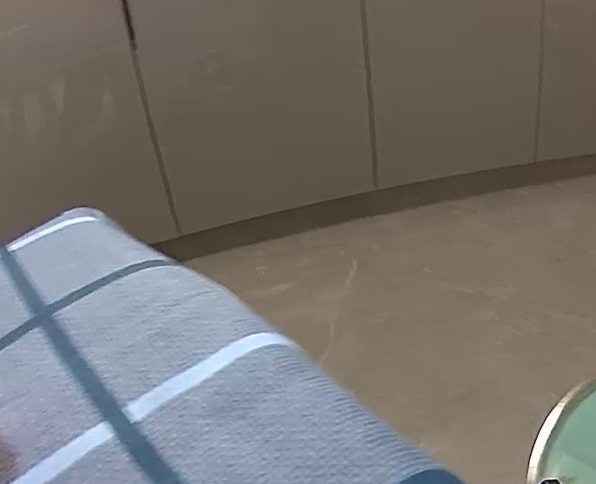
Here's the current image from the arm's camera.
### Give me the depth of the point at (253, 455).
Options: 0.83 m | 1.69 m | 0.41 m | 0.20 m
0.20 m

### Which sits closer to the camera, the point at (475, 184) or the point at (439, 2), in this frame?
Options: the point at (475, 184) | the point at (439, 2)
the point at (439, 2)

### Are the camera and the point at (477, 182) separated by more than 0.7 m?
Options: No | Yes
Yes

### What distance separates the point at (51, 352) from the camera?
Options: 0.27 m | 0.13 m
0.27 m

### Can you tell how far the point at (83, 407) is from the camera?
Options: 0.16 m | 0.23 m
0.23 m

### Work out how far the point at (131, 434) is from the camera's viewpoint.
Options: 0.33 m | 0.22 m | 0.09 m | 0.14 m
0.22 m

